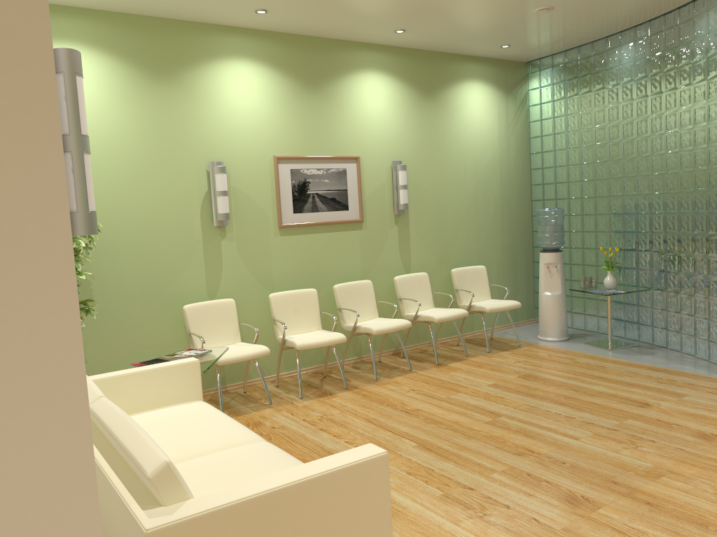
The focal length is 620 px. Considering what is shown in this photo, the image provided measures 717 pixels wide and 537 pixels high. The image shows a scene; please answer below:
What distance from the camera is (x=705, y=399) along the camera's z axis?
4.80m

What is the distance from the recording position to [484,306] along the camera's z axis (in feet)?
21.9

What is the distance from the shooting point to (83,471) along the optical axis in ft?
4.16

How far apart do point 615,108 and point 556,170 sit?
3.51 ft

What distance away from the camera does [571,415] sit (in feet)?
15.2

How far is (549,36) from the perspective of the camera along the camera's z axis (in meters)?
6.68

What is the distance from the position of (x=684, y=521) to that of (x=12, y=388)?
122 inches

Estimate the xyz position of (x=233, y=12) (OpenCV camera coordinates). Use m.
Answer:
(-1.07, -2.19, 5.31)

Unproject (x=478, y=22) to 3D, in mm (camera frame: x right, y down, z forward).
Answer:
(1163, -2383, 6011)

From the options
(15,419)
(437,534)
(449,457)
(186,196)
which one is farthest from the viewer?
(186,196)

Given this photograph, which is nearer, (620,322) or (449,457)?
(449,457)

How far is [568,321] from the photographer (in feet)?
25.3

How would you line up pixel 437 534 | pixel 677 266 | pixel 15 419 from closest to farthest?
pixel 15 419
pixel 437 534
pixel 677 266

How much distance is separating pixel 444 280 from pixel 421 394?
220 cm

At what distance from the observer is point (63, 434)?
4.08 ft

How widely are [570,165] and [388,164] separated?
2339 mm

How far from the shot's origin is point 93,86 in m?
5.04

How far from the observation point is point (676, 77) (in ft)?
19.7

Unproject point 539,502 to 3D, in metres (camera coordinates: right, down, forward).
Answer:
(0.97, 1.25, 3.33)

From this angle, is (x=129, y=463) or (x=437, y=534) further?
(x=437, y=534)

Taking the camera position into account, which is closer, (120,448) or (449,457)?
(120,448)

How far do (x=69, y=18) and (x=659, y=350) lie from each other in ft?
20.5

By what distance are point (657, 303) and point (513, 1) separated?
11.2 feet
